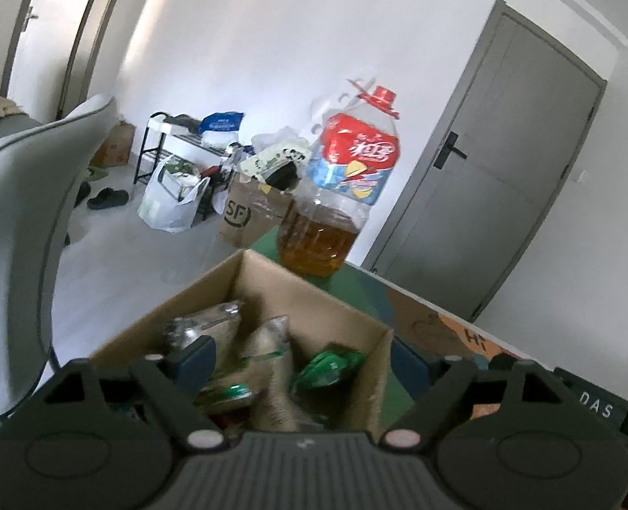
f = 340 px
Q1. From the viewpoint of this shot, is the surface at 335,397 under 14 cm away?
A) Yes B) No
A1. B

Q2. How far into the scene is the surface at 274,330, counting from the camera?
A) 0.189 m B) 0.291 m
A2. B

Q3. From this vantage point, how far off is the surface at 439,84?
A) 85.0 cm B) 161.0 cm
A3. B

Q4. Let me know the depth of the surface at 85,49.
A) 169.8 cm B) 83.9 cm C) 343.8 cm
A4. A

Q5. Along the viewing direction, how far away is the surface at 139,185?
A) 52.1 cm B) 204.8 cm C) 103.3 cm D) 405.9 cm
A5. B

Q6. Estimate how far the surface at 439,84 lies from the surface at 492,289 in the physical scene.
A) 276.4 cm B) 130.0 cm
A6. B

